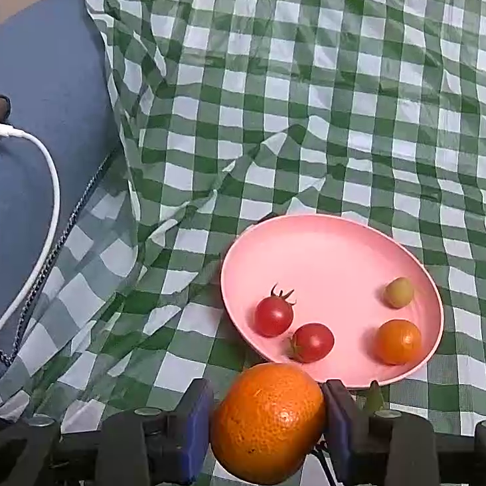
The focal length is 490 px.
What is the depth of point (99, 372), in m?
0.346
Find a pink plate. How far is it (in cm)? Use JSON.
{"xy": [336, 263], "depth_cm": 48.2}
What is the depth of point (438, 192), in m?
0.591
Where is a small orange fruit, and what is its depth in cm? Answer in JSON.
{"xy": [269, 419], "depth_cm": 12.1}
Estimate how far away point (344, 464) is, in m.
0.098
